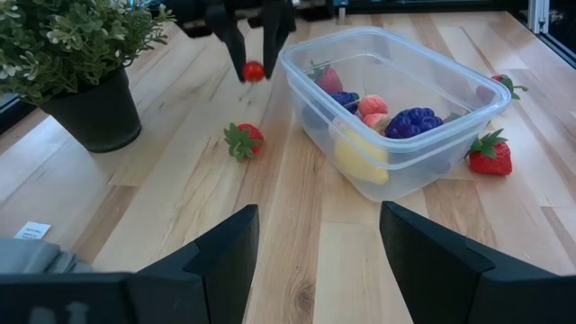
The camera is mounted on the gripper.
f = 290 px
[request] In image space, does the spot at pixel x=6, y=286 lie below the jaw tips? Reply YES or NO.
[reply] YES
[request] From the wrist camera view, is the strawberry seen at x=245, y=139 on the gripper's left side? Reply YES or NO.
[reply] YES
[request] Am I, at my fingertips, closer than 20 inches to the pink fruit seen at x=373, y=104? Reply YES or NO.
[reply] YES
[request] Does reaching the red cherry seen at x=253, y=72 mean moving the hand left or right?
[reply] left
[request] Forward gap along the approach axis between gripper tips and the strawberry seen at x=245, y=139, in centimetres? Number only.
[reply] 17.9
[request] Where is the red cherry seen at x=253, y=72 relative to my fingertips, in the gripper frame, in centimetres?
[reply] left: 5.2 / up: 4.2 / forward: 23.5
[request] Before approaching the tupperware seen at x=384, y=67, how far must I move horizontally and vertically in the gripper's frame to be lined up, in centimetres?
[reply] right: 8.9 / up: 4.8
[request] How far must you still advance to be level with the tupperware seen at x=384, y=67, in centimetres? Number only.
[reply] 23.0
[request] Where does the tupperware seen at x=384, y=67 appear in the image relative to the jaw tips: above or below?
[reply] above
